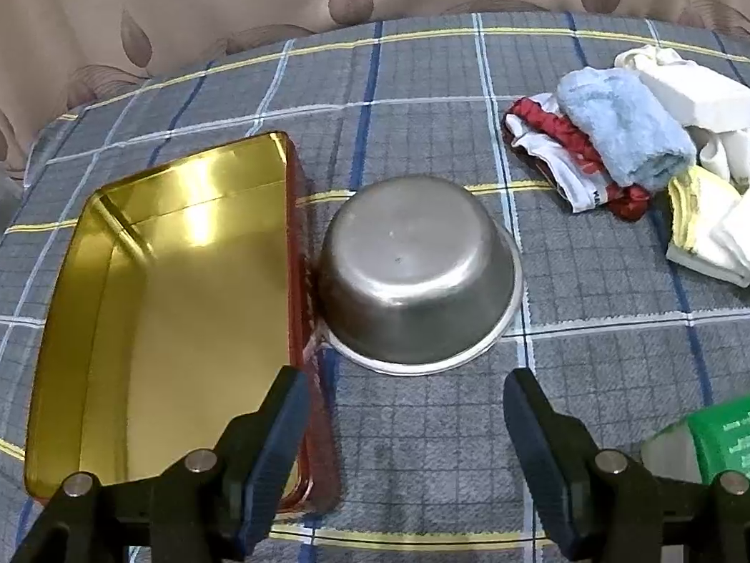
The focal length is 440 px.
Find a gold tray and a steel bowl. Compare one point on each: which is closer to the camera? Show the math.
Gold tray: pixel (180, 304), depth ≈ 26.3 cm
Steel bowl: pixel (418, 275), depth ≈ 21.3 cm
Depths: 21.3 < 26.3
Closer to the camera: steel bowl
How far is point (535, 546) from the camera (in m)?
0.16
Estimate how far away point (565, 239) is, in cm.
26.1
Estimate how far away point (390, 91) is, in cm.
37.2
